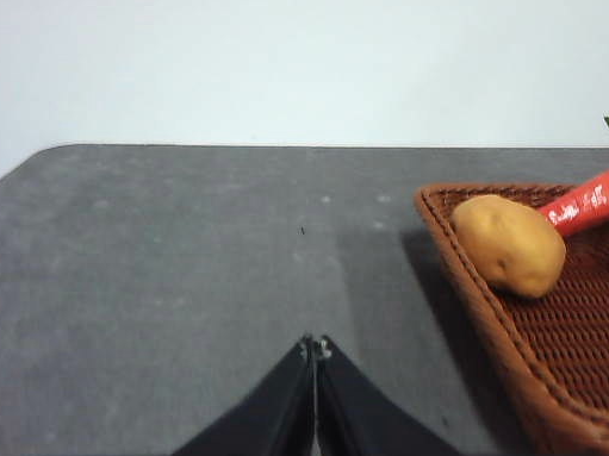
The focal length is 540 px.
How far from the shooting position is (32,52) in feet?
2.268

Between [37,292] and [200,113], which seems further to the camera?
[200,113]

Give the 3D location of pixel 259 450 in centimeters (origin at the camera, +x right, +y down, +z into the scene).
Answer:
(-0.7, 3.3, 7.9)

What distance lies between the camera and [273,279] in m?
0.434

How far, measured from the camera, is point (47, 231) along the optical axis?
1.634 ft

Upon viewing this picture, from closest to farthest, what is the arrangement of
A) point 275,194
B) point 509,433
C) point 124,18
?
point 509,433, point 275,194, point 124,18

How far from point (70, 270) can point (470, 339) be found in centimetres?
31.1

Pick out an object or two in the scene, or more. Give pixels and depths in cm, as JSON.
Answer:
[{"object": "wicker basket", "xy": [567, 351], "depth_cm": 34.4}]

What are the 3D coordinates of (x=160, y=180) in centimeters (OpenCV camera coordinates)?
(-16.6, -5.5, 63.0)

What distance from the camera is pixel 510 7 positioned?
2.301ft

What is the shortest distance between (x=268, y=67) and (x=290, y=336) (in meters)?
0.452

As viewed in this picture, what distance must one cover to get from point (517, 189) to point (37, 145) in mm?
611

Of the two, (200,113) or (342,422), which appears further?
(200,113)

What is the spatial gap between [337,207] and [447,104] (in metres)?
0.291

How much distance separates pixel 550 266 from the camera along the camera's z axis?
369 mm

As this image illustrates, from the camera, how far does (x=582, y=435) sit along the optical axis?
0.217 meters

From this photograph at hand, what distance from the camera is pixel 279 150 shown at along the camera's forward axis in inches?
29.28

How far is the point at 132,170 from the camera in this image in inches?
25.97
